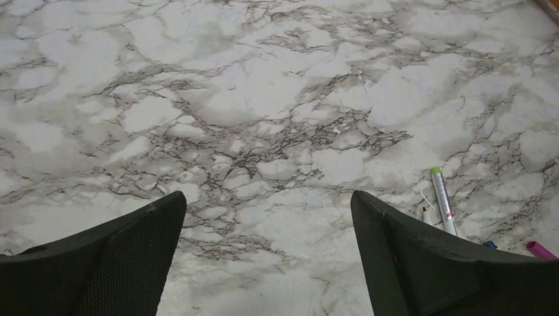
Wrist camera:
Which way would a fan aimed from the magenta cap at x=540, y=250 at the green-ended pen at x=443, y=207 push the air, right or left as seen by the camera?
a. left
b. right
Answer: a
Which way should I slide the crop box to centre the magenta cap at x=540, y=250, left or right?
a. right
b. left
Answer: a
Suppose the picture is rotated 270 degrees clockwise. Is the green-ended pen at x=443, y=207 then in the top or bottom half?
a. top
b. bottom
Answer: a
